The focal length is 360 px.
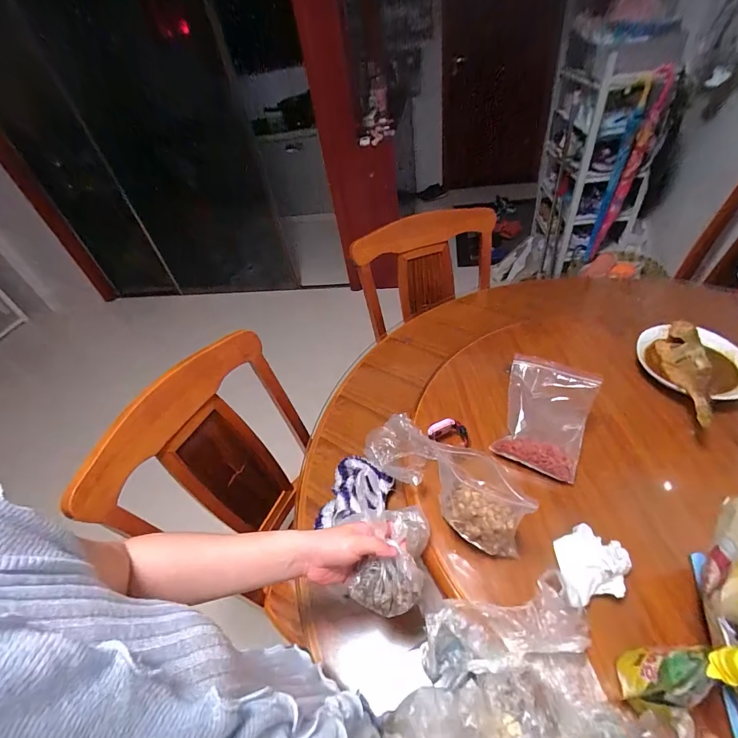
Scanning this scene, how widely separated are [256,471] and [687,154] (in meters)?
2.329

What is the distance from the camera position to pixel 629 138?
1720 millimetres

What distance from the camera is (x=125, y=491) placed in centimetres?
61.1

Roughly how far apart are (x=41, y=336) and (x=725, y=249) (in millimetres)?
2117

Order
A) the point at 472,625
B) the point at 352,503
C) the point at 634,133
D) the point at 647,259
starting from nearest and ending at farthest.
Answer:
the point at 472,625 → the point at 352,503 → the point at 634,133 → the point at 647,259

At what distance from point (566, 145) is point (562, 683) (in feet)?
7.368

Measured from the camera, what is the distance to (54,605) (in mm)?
188

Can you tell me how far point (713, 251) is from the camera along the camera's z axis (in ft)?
4.440

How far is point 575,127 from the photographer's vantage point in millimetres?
1800

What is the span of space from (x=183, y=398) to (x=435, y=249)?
2.781ft

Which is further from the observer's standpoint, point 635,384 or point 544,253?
point 544,253

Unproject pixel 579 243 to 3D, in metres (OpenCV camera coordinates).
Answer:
(1.175, -0.702, 2.021)

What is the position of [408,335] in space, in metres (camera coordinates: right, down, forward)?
(0.106, -0.091, 0.978)

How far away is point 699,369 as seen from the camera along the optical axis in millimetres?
676

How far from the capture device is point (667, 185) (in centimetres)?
180.1

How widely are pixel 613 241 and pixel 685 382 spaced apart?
68.51 inches

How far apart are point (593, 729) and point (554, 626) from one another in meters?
0.092

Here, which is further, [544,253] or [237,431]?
[544,253]

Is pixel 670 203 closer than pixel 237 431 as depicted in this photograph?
No

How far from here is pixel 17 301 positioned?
2.404 ft

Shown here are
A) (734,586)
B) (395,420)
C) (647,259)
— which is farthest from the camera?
(647,259)

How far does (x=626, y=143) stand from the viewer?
1732mm

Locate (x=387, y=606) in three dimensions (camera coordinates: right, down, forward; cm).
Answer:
(2.1, 26.7, 40.6)
